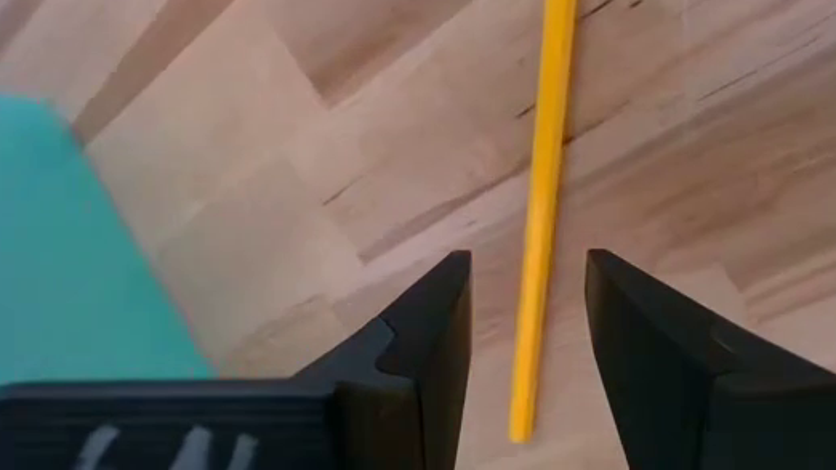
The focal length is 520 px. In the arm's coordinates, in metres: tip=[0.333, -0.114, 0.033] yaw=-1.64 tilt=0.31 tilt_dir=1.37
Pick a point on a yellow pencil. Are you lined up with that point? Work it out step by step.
Yellow pencil: pixel (543, 151)
Where the gripper would land: (569, 201)
Offset right in the image ~ -0.008 m
Offset up in the image ~ 0.015 m
Image right, in the arm's axes = (cos(yaw), sin(yaw)) = (cos(-1.64), sin(-1.64)) = (-0.069, -0.998)
Image up, in the arm's axes = (-sin(yaw), cos(yaw)) = (0.998, -0.069)
Move = offset right * image right + offset up * image up = -0.008 * (-0.069, -0.998) + 0.015 * (0.998, -0.069) = (0.016, 0.007) m
New position = tip + move = (0.333, -0.114) + (0.016, 0.007) = (0.349, -0.107) m
Length of the move = sqrt(0.016**2 + 0.007**2) = 0.017 m
Lined up (within 0.02 m)? 0.017 < 0.02, so yes
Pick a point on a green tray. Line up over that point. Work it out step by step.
Green tray: pixel (44, 246)
Where the gripper would land: (569, 201)
Offset right in the image ~ -0.171 m
Offset up in the image ~ -0.023 m
Image right, in the arm's axes = (cos(yaw), sin(yaw)) = (cos(-1.64), sin(-1.64)) = (-0.069, -0.998)
Image up, in the arm's axes = (-sin(yaw), cos(yaw)) = (0.998, -0.069)
Move = offset right * image right + offset up * image up = -0.171 * (-0.069, -0.998) + (-0.023) * (0.998, -0.069) = (-0.011, 0.172) m
New position = tip + move = (0.333, -0.114) + (-0.011, 0.172) = (0.322, 0.058) m
Length of the move = sqrt((-0.011)**2 + 0.172**2) = 0.172 m
Already lined up (within 0.02 m)? 0.172 >= 0.02, so no
